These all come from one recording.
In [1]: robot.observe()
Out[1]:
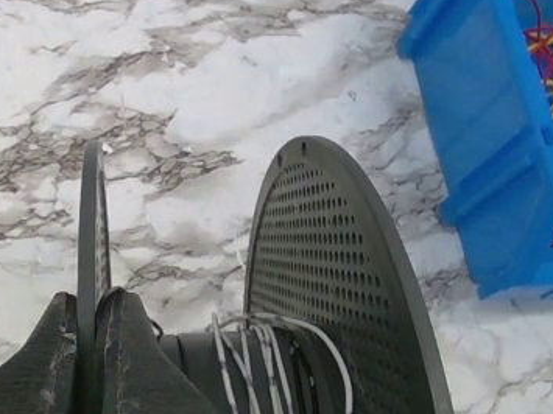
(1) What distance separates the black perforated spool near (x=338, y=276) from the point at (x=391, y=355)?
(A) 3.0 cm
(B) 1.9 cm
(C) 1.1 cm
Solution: (A)
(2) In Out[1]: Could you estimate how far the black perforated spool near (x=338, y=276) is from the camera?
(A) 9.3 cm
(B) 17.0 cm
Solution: (B)
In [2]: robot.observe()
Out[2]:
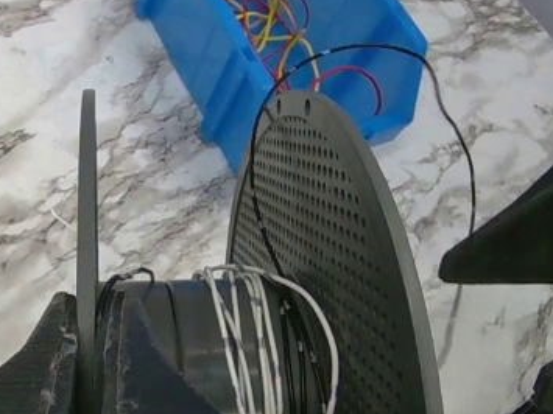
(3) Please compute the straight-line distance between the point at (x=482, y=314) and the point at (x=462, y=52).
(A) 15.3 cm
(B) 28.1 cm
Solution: (B)
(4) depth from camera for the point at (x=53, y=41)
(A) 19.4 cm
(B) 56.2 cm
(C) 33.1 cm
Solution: (B)
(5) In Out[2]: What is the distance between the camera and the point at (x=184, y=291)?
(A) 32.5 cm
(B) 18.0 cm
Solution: (B)
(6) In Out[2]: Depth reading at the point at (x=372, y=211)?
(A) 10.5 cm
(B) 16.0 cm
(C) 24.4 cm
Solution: (B)
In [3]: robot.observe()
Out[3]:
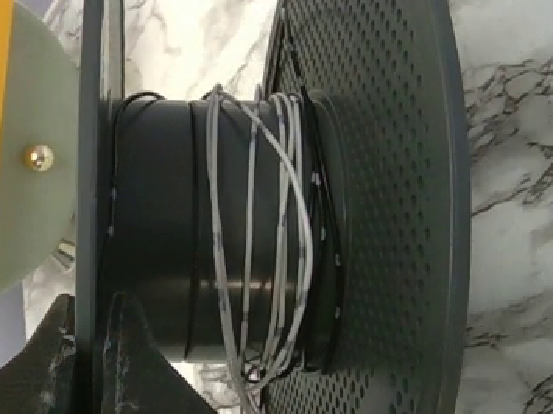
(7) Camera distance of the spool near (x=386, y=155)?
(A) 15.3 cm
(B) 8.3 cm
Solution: (A)
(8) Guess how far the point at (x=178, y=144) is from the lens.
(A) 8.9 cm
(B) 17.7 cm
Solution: (B)
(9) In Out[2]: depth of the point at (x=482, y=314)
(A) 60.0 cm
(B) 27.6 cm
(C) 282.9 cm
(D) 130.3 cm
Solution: (A)
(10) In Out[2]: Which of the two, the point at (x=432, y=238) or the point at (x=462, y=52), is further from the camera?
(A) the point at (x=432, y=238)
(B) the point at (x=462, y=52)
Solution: (B)
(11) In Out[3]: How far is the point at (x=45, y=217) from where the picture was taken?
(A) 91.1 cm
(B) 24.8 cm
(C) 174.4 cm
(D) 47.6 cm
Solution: (D)
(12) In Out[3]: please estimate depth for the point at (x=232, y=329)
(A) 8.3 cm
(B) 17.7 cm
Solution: (B)
